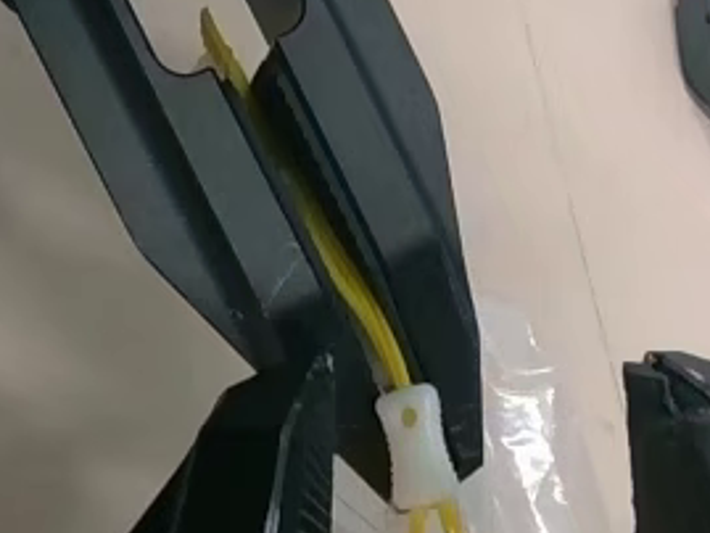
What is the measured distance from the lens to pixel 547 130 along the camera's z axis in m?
0.351

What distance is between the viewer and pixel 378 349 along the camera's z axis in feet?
0.372

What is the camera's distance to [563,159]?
1.143ft

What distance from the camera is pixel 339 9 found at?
0.110 meters

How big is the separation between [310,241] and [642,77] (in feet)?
1.158

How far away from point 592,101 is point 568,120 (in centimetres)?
2.5

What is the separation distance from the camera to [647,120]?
413mm

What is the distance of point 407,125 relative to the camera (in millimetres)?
112

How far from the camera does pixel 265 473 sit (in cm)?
7.4

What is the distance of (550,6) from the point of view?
399 mm

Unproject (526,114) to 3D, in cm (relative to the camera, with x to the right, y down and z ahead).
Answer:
(5.8, -5.0, 34.5)

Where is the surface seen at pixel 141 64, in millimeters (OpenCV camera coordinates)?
(-21, -20, 105)

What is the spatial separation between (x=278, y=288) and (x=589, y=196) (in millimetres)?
259

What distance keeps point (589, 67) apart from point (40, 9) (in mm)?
318

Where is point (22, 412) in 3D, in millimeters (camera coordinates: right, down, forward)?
(-54, 24, 172)

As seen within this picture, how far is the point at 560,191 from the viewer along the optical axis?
337mm

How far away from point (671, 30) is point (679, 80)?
0.108 ft
